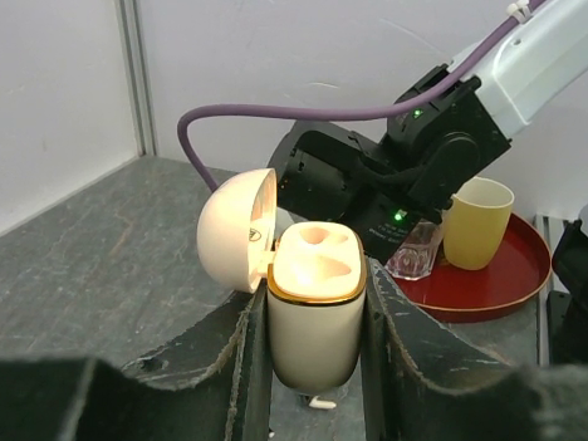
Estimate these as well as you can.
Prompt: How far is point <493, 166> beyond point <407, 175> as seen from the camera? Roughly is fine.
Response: about 42 cm

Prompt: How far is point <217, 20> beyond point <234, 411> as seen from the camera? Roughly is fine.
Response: about 75 cm

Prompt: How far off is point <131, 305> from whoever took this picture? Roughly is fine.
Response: about 58 cm

